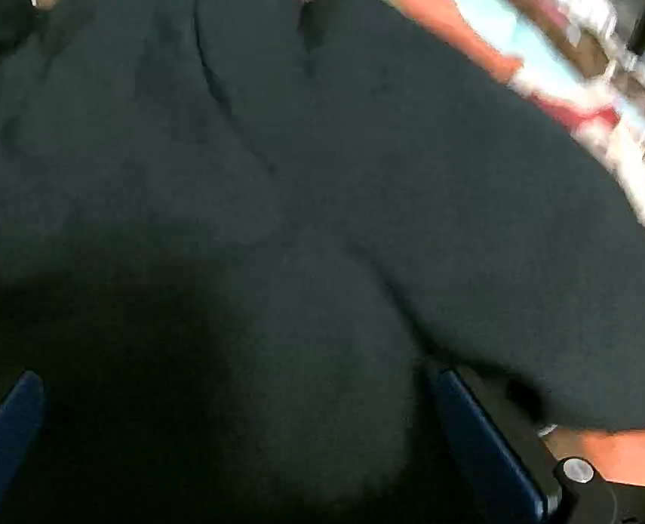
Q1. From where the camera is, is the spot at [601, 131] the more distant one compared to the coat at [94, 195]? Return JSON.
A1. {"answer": true}

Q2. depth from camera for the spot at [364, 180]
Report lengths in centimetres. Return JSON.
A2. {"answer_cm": 14.4}

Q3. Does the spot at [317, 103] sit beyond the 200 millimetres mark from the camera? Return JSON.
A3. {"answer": false}

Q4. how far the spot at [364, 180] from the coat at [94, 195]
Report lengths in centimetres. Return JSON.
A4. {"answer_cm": 8.7}

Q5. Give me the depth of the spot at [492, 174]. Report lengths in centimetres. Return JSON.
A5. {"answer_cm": 14.8}

